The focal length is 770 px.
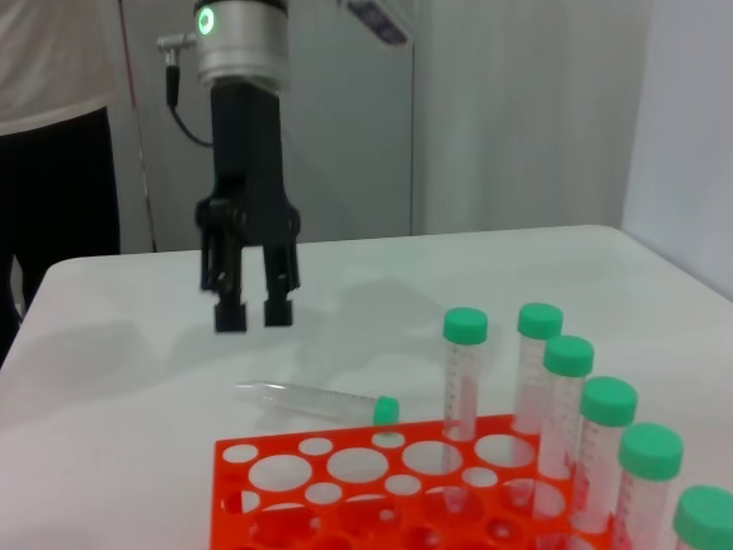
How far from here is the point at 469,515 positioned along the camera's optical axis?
37.0 cm

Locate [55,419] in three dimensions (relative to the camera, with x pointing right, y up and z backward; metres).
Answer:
(-0.202, -0.094, -0.507)

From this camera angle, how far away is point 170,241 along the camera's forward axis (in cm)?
190.0

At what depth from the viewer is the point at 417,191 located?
1.876 metres

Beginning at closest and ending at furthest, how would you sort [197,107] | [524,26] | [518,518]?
1. [518,518]
2. [524,26]
3. [197,107]

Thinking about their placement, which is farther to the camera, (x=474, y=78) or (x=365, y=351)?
(x=474, y=78)

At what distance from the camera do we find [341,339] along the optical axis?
618mm

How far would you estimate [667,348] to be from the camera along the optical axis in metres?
0.618

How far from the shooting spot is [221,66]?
45.9cm

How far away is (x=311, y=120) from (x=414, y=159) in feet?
0.863

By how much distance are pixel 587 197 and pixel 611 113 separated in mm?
133

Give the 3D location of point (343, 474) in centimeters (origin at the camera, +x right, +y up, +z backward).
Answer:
(-1.3, -11.1, -42.9)

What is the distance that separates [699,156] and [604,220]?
399 millimetres

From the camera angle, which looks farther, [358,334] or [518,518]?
[358,334]

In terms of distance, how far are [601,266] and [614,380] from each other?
1.550 feet

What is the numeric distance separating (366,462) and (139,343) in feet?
0.814

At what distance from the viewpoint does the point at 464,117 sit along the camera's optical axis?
1555 millimetres

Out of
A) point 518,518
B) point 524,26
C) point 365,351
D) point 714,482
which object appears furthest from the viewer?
point 524,26

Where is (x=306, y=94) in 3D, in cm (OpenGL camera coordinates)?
(-13.8, 41.9, -179.9)

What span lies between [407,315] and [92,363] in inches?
10.04

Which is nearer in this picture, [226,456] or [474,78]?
[226,456]

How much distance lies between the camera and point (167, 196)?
6.090 feet

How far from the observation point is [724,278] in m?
0.709
